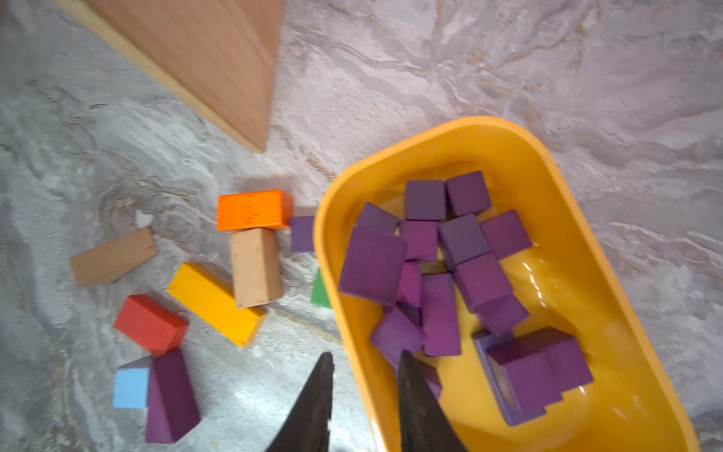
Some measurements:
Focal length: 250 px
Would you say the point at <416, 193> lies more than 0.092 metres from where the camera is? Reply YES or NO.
YES
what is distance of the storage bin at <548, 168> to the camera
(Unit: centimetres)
16.1
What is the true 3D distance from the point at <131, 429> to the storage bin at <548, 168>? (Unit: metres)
0.401
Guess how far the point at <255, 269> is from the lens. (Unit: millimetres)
213
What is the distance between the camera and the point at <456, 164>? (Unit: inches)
8.4
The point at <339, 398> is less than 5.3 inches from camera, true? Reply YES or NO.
NO
